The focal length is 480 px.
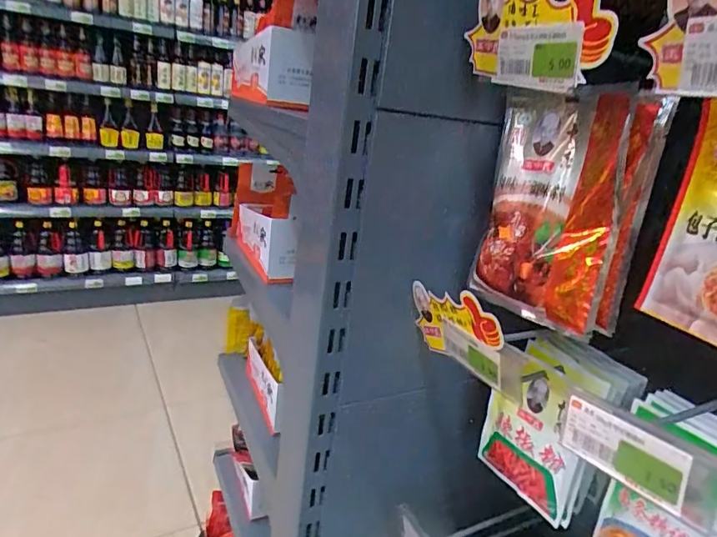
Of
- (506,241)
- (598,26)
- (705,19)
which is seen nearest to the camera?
(705,19)

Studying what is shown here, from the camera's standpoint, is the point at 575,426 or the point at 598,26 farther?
the point at 575,426

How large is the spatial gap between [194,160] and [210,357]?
964 mm

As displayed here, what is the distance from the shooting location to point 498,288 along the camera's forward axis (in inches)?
18.13

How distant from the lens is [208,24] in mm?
2571

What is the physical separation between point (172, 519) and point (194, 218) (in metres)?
1.481

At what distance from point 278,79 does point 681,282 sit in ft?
1.764

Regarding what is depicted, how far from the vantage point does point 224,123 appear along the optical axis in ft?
7.397

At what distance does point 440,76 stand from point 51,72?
2054 millimetres

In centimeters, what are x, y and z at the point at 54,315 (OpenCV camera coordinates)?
(-142.7, 22.1, 225.2)

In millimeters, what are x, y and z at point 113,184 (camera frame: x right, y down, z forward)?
(-1130, -387, 2214)

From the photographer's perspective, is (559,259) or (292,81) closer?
(559,259)

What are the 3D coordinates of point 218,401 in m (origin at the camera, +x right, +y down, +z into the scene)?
(-0.609, 0.577, 2.079)

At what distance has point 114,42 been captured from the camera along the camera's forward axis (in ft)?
7.007

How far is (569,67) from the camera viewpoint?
324 mm

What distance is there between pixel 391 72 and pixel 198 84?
219.7 centimetres

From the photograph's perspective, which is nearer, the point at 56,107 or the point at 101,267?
the point at 56,107

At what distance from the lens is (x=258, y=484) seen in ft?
2.937

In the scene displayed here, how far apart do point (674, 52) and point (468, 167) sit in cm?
28.7

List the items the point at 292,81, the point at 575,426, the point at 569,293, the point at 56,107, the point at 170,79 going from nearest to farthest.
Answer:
1. the point at 575,426
2. the point at 569,293
3. the point at 292,81
4. the point at 56,107
5. the point at 170,79

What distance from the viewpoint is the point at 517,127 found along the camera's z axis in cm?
44.8

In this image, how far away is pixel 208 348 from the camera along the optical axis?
2363 mm

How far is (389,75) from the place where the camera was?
0.376 metres
